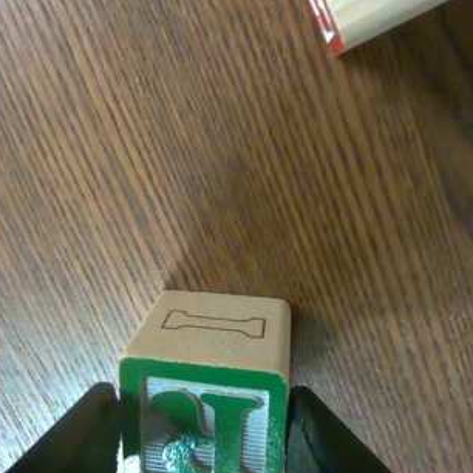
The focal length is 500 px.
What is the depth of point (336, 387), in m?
0.115
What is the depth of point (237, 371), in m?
0.085
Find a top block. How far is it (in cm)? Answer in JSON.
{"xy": [204, 364], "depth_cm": 8.6}
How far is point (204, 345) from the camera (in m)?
0.091
